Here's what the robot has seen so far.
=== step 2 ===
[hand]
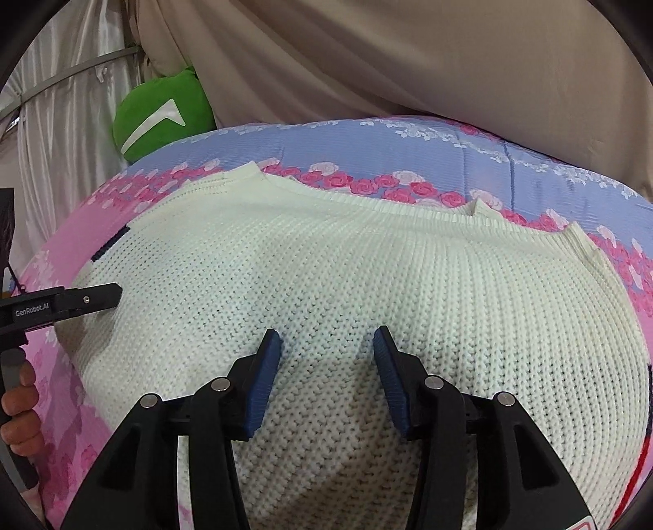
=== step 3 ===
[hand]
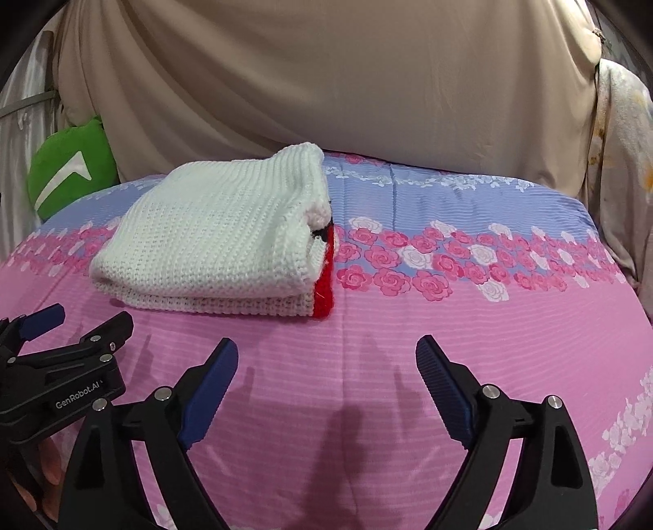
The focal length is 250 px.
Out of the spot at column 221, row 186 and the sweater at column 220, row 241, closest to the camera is the sweater at column 220, row 241.
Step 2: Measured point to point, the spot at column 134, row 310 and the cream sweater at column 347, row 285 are 0.135 m apart.
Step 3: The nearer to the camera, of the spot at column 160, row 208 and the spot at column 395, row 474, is the spot at column 395, row 474.
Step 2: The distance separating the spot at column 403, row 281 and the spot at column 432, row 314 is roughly 0.023 m.
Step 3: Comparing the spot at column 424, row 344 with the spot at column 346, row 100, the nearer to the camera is the spot at column 424, row 344.
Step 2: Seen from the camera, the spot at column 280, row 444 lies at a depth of 0.081 m.
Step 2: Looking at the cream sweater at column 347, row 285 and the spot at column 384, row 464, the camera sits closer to the spot at column 384, row 464.
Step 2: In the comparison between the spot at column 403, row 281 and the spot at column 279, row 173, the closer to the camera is the spot at column 403, row 281.
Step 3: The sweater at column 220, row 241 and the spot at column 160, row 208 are 0.082 m apart.
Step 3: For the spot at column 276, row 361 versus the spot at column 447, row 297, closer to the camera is the spot at column 276, row 361.
